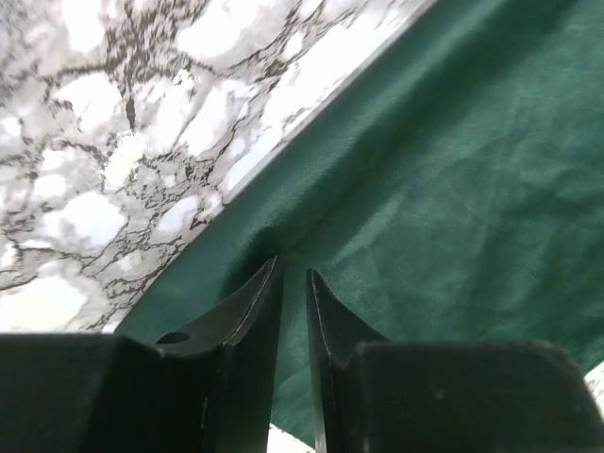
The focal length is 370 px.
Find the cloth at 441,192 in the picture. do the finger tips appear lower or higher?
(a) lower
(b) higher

(a) lower

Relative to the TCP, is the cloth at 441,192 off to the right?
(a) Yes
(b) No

(a) Yes

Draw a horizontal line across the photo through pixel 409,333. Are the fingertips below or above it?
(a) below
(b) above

(b) above

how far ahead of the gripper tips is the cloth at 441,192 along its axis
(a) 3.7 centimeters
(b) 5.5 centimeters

(a) 3.7 centimeters

